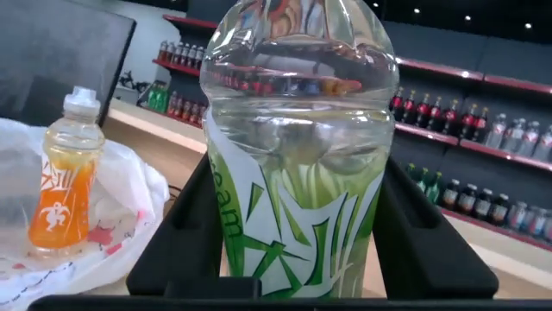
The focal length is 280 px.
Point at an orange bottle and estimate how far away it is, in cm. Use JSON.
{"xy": [60, 186], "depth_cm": 35.8}
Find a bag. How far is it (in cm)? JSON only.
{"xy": [129, 225], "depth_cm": 45.6}
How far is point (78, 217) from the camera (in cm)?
38.6
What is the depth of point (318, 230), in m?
0.084
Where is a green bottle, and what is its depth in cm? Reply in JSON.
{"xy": [297, 173], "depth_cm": 8.2}
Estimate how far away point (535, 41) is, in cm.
160.5
